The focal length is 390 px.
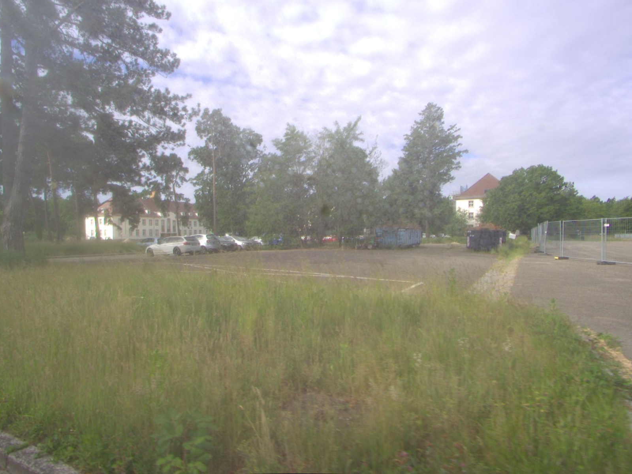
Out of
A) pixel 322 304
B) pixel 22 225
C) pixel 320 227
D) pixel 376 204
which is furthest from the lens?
pixel 320 227

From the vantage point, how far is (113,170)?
21162mm

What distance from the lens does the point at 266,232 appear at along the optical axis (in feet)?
122

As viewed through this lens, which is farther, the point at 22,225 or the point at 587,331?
the point at 22,225

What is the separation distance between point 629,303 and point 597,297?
82cm

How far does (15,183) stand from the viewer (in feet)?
51.2

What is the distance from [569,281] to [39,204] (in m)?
90.3

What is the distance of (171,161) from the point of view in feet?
55.6

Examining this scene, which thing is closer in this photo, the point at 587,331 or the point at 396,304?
the point at 396,304

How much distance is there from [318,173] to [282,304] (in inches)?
1130

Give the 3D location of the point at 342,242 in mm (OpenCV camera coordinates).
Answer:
(2183, 454, 32803)

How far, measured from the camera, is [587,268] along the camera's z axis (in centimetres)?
1683

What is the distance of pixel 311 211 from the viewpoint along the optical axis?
34.8 metres

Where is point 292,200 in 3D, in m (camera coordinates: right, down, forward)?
(-2.14, -3.07, 34.22)

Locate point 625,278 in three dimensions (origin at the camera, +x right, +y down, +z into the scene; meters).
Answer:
(9.84, 1.29, 12.92)

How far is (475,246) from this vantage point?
29338 millimetres

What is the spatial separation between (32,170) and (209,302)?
15160mm

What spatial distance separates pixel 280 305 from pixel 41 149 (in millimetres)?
21391

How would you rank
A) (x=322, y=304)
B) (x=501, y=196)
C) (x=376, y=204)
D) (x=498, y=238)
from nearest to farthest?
(x=322, y=304) < (x=498, y=238) < (x=376, y=204) < (x=501, y=196)

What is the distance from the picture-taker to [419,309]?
5.34 m

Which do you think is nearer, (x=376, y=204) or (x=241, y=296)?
(x=241, y=296)

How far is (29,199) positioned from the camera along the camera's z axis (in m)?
15.7

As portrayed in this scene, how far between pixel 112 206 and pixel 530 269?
39.4 metres
